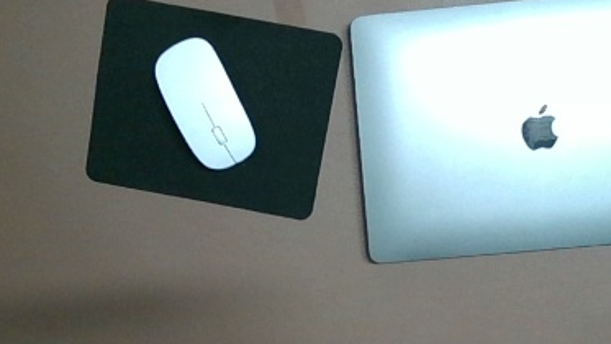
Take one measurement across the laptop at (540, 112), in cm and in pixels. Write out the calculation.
Actual size ~ 20.8 cm
Edges: (531, 1), (553, 247)
Size in the image = sqrt((553 - 531)**2 + (247 - 1)**2) = 247 px
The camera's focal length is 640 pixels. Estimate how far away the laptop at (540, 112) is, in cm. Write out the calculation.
Distance from the camera = focal length * actual size / size in the image = 640 * 20.8 / 247 = 53.9 cm
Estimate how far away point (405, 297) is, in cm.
57.2
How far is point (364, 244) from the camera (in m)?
0.566
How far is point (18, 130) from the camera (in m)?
0.562
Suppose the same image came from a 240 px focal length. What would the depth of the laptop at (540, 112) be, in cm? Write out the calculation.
Distance from the camera = focal length * actual size / size in the image = 240 * 20.8 / 247 = 20.2 cm
